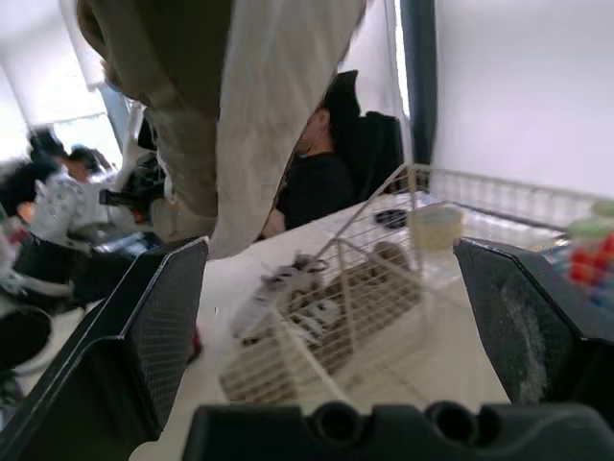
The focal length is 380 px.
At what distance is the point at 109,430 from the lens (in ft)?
0.208

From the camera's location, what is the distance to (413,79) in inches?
41.12

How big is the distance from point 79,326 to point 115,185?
285 millimetres

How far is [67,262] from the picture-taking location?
39.3 cm

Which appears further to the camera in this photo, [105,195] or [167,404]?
[105,195]

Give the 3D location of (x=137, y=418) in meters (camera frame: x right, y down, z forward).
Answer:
(-0.031, 0.034, 0.068)

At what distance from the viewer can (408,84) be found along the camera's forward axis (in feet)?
3.480

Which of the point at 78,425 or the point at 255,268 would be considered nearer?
the point at 78,425

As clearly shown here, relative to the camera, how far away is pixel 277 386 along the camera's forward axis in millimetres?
343

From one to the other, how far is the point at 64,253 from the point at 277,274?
275mm

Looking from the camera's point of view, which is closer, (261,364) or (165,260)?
(165,260)

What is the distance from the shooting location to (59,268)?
391mm

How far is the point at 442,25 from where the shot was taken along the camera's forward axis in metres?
0.969

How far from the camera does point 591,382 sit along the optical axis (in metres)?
0.061

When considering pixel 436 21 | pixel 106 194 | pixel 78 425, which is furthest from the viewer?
pixel 436 21

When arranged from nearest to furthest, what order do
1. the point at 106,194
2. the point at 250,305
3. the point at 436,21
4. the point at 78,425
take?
the point at 78,425, the point at 106,194, the point at 250,305, the point at 436,21

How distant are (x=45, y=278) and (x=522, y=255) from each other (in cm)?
44.4

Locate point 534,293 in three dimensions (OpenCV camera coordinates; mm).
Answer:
(42, 12, 69)

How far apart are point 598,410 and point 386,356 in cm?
36.1

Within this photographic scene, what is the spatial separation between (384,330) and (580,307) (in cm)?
34.4

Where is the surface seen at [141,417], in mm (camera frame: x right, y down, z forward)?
(-31, 34, 69)

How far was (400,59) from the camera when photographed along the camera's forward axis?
1.049 metres
